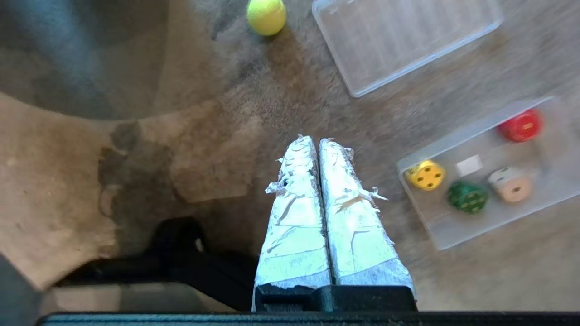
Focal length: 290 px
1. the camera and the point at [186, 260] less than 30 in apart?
yes
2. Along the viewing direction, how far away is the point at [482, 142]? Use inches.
approximately 21.7 in
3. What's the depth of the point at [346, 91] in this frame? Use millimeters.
approximately 554 mm
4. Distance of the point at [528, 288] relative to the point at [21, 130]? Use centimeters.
approximately 118.8 cm
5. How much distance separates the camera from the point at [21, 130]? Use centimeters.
approximately 66.1 cm
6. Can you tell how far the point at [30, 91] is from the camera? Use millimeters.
approximately 632 mm
